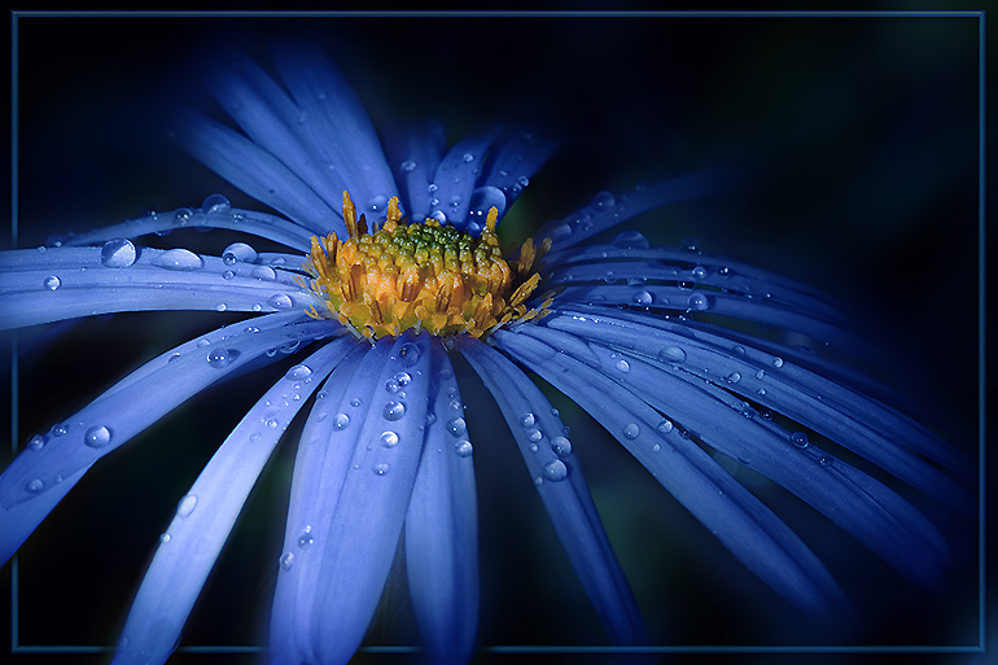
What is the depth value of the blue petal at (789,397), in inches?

The blue petal at (789,397) has a depth from the camera of 2.0 inches.

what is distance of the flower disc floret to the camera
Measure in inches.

The camera sees the flower disc floret at a depth of 2.0 inches.

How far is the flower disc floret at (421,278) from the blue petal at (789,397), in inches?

In the real scene, the flower disc floret at (421,278) and the blue petal at (789,397) are separated by 0.6 inches, point to point.

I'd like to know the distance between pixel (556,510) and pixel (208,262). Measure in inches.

The distance of pixel (556,510) from pixel (208,262) is about 0.7 inches.

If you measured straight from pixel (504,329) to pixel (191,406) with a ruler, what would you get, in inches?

The distance separating pixel (504,329) and pixel (191,406) is roughly 0.5 inches.

